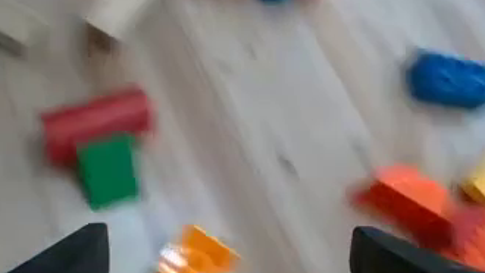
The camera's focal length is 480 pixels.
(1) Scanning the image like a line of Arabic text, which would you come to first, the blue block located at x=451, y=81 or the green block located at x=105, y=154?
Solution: the blue block
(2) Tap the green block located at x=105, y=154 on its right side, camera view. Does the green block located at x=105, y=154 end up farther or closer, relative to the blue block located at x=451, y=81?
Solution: farther
